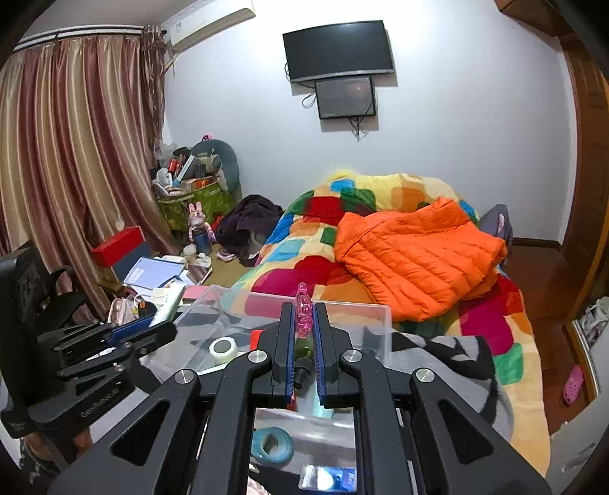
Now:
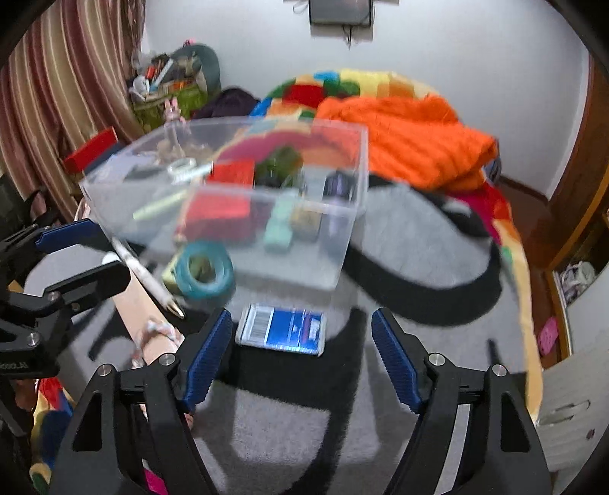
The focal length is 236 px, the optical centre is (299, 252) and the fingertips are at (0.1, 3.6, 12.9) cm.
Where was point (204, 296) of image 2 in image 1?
[273, 462]
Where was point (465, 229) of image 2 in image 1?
[471, 375]
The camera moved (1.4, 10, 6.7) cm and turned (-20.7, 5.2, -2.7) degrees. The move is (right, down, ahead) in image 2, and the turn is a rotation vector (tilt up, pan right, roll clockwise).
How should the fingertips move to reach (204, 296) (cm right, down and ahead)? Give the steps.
Same point in image 1: (273, 462)
Lens distortion: too large to triangulate
Depth ≈ 14.4 cm
Right of the camera ≈ -6.2 cm
Down from the camera ≈ 2.9 cm
Offset = (right, down, depth) − fingertips = (-6.2, 2.9, 14.4) − (0.1, 3.6, 12.9) = (-6.3, -0.7, 1.5) cm
Between the fingers? no
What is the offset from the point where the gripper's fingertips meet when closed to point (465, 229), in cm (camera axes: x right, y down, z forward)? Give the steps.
Same point in image 1: (471, 375)
Lens distortion: too large to triangulate
Depth ≈ 19.8 cm
Right of the camera ≈ 17.1 cm
Down from the camera ≈ -2.5 cm
Offset = (right, down, depth) − fingertips = (17.1, -2.5, 19.8) − (0.1, 3.6, 12.9) = (17.0, -6.1, 6.9) cm
Between the fingers? no
